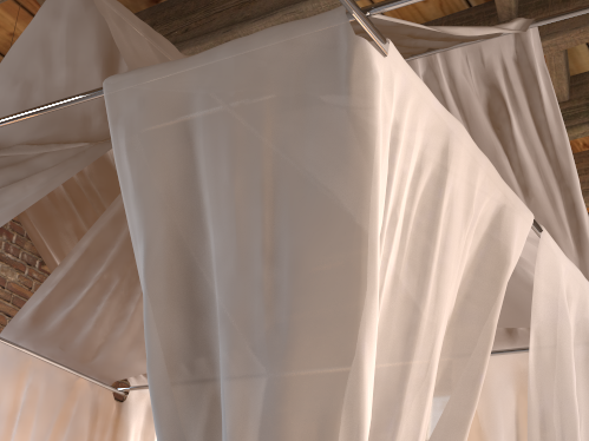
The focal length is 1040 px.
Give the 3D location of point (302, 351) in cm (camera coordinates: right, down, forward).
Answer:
(1, 22, 178)

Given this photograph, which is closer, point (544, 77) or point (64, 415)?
point (544, 77)

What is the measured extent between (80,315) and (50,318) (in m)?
0.12

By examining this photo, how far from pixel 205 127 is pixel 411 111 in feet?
1.35

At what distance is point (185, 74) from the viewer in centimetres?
222

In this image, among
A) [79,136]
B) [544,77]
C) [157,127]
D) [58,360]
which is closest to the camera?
[157,127]

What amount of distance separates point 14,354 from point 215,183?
2.27 metres

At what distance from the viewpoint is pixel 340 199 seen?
6.15 feet

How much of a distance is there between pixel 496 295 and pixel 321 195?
2.03 ft

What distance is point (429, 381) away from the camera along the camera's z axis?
199 cm

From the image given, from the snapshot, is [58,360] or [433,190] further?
[58,360]

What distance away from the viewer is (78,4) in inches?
118

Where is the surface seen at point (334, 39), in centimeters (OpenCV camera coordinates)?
(7, -33, 202)

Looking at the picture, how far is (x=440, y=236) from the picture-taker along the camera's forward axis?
84.2 inches

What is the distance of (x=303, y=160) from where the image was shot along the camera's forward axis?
1955mm

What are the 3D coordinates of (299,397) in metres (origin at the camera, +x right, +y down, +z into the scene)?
(0.01, 0.30, 1.74)

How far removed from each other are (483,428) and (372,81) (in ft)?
6.03

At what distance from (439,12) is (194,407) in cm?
270

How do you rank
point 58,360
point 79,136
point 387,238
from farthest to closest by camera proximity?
1. point 58,360
2. point 79,136
3. point 387,238

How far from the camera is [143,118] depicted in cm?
224

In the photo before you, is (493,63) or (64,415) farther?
(64,415)

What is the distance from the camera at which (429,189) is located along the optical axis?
7.12 feet

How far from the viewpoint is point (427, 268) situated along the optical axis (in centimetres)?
209
